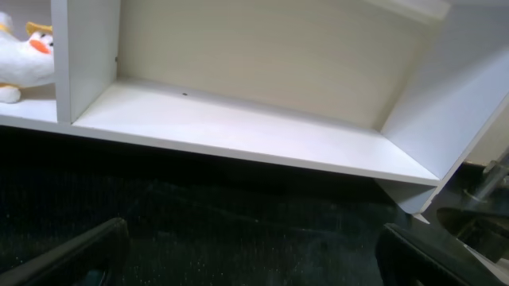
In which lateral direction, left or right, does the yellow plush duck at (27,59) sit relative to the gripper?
Left
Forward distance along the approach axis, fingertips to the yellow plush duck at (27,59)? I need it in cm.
About 18.9 cm
